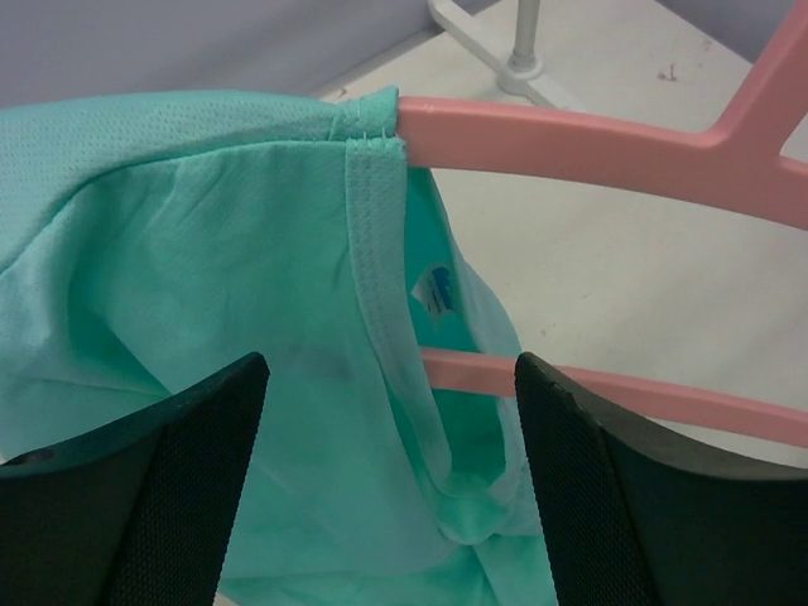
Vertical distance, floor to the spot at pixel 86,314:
354 mm
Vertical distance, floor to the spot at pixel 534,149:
385 mm
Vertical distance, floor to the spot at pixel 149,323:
347 mm
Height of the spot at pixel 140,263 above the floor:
365 mm
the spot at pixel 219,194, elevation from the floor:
382 mm
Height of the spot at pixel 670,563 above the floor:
403 mm
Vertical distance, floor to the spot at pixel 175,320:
347 mm
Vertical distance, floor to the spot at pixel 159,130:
398 mm
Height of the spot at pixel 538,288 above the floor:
0 mm
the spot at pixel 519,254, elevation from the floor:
0 mm
